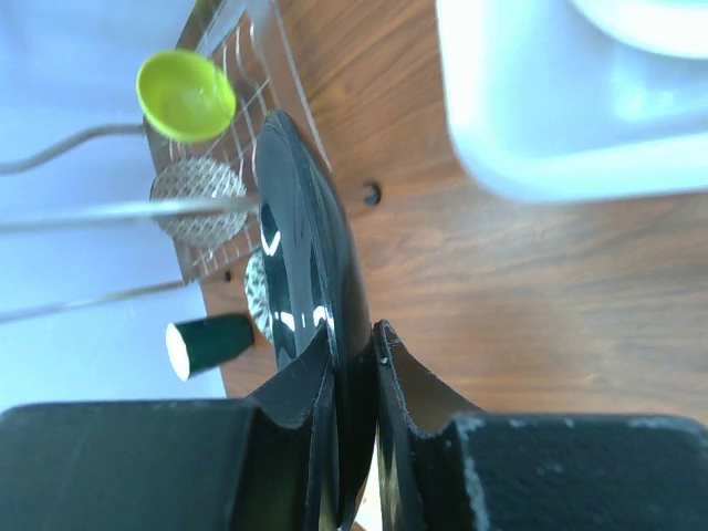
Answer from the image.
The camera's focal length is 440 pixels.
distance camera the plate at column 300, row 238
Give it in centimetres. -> approx. 17.7 cm
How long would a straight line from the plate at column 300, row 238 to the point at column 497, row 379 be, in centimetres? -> approx. 26.4 cm
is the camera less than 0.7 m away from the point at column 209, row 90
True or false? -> true
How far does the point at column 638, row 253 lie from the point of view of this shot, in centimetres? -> approx. 27.6 cm
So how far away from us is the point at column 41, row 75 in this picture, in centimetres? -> approx. 61.0 cm
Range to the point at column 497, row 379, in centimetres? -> approx. 37.3 cm
